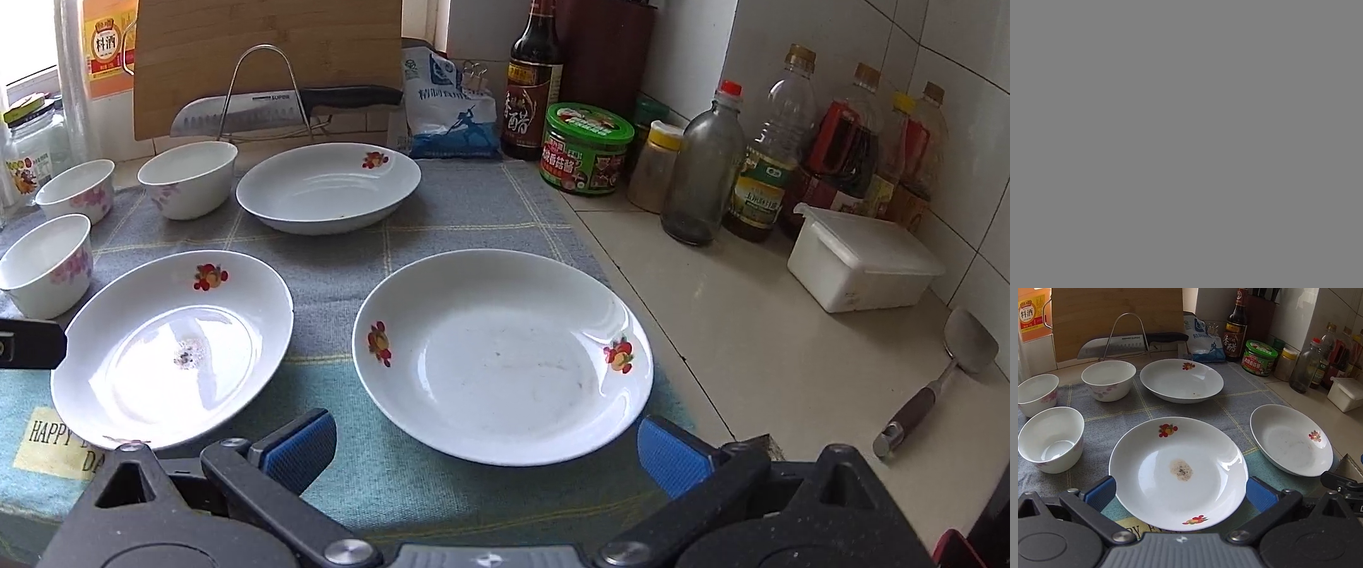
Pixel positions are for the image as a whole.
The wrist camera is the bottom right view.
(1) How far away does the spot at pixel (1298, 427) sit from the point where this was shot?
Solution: It's about 15.0 in away.
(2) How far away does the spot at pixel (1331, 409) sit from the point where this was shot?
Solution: It's about 19.9 in away.
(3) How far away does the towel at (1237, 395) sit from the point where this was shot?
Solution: It's about 17.9 in away.
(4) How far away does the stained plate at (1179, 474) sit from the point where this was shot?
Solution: It's about 10.6 in away.
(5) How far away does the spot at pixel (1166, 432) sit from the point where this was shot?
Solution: It's about 12.3 in away.
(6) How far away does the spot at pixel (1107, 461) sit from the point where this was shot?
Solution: It's about 10.7 in away.
